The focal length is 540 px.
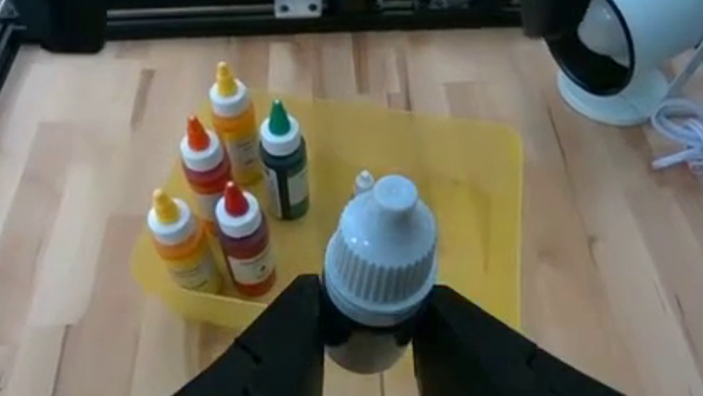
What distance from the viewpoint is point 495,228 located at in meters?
0.45

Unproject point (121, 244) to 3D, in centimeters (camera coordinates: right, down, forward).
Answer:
(-18.8, 3.8, 43.1)

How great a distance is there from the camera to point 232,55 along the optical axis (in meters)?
0.56

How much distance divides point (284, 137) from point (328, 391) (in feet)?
0.58

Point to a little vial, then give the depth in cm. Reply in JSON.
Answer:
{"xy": [374, 251], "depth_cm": 7.6}

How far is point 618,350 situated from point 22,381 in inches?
16.74

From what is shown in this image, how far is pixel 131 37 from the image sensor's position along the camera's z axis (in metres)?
0.58

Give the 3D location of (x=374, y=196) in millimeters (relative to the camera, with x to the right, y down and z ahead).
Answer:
(3, 0, 74)

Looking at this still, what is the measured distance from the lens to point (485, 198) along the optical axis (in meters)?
0.47

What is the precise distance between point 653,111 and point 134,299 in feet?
1.57

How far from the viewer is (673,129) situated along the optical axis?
0.48m

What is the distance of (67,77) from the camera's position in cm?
54.1

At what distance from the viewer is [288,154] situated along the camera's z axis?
385 mm

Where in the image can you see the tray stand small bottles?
(224,192)

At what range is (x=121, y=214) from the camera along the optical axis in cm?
44.8

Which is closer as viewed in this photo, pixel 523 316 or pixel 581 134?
pixel 523 316

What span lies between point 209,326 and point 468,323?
0.34 metres

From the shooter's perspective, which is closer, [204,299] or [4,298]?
[204,299]

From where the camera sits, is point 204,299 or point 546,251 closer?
point 204,299
